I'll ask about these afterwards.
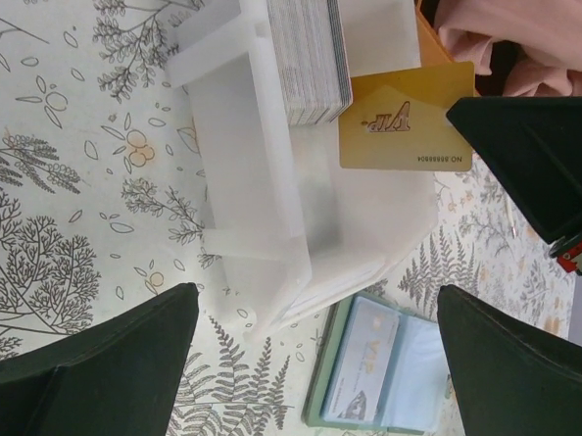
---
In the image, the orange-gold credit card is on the right.
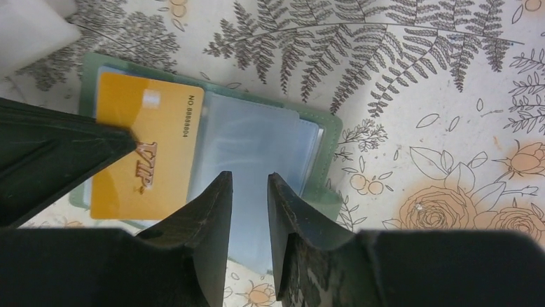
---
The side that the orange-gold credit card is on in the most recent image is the left.
